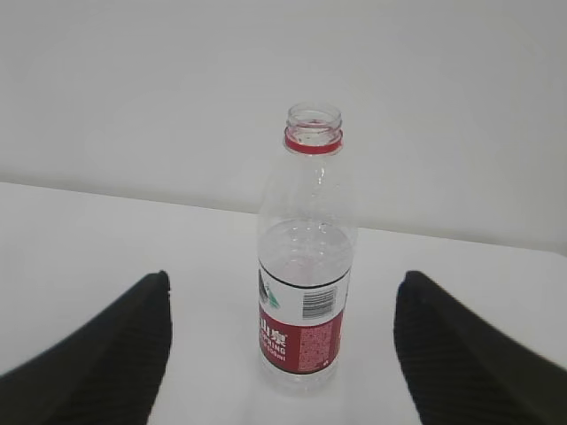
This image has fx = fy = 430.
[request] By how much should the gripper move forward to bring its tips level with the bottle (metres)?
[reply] 0.122 metres
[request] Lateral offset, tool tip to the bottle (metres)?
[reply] 0.016 metres to the right
